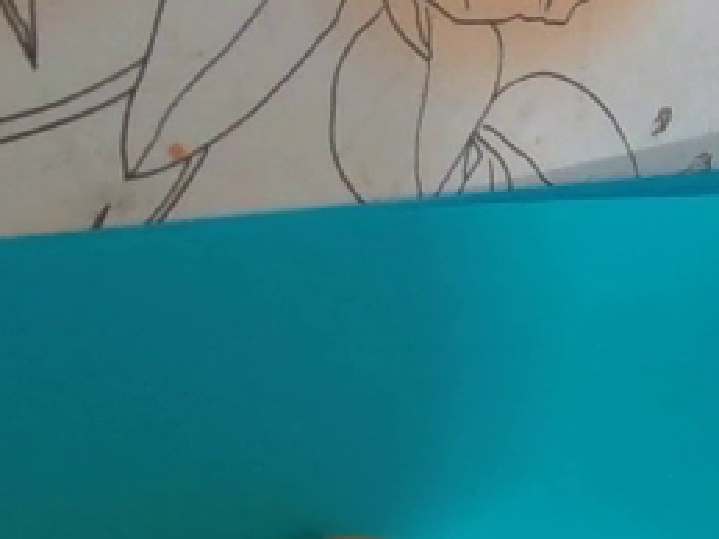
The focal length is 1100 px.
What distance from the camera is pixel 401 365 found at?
0.087 meters

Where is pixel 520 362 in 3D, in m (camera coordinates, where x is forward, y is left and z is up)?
(0.096, -0.014, -0.008)

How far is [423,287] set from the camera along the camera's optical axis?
0.085 metres

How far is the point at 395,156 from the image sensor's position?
0.261ft

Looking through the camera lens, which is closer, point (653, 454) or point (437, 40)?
point (437, 40)

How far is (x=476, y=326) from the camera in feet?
0.297

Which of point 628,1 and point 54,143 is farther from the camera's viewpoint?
point 628,1

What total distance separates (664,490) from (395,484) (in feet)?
0.132

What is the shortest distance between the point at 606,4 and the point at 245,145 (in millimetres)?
33

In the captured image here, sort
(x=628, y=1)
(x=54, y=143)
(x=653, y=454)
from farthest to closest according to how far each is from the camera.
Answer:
(x=653, y=454) > (x=628, y=1) > (x=54, y=143)

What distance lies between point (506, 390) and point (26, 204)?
4.8cm

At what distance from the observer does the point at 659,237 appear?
3.90 inches

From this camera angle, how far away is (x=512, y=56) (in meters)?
0.082

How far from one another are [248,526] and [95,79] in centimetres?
3.9

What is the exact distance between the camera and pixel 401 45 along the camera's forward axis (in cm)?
7.5

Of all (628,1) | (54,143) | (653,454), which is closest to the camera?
(54,143)

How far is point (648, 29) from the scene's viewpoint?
0.090 meters

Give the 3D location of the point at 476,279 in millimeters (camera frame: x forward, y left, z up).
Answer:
(88, -9, -1)

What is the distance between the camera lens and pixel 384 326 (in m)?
0.084

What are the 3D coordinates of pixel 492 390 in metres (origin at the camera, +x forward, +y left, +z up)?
(0.095, -0.011, -0.010)

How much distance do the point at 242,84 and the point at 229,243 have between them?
11mm
